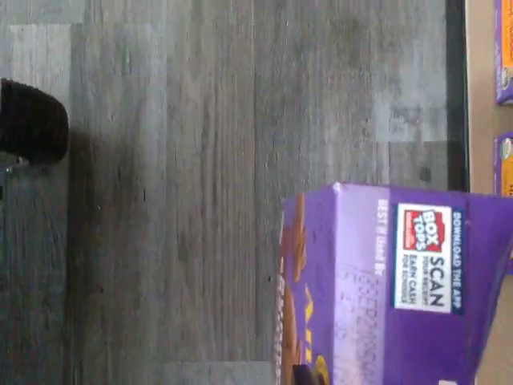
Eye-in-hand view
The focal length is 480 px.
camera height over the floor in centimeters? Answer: 55.6 centimetres.
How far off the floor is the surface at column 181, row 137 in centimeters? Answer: 0.0 centimetres.
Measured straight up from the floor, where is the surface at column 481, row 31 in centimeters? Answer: 6.9 centimetres.
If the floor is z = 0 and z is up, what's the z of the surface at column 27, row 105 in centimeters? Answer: 16.5 centimetres.
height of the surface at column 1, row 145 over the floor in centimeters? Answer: 17.7 centimetres.
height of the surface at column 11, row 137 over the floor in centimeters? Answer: 17.5 centimetres.
